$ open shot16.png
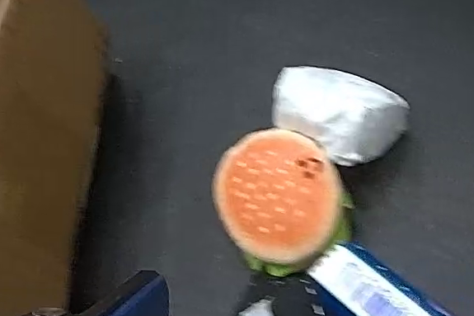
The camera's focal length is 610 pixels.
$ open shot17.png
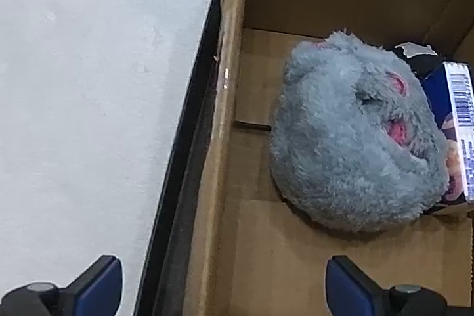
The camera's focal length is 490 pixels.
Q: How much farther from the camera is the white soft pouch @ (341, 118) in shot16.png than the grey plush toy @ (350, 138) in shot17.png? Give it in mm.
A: 36 millimetres
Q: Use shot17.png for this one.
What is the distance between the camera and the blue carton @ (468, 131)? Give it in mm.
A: 212 millimetres
